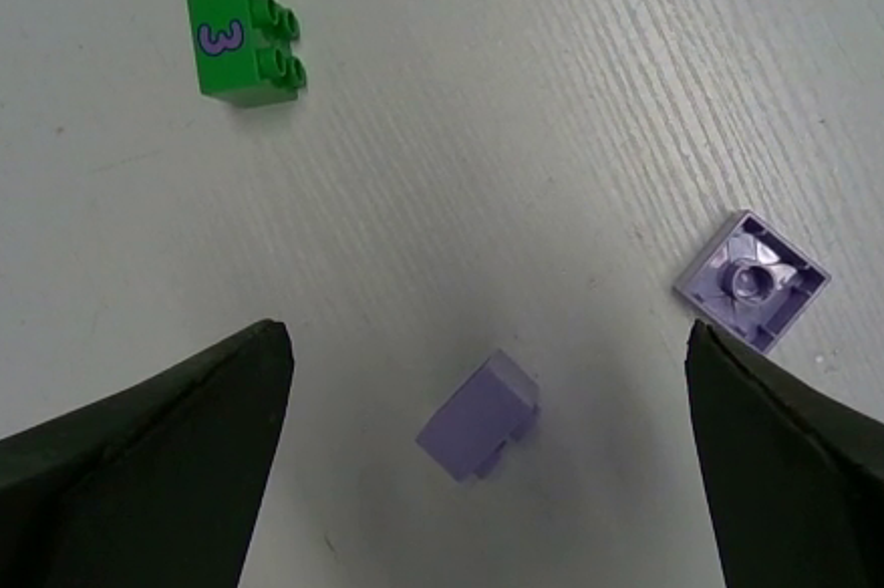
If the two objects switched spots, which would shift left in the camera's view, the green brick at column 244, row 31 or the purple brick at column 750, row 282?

the purple brick

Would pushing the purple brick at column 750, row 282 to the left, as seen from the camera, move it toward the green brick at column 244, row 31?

yes

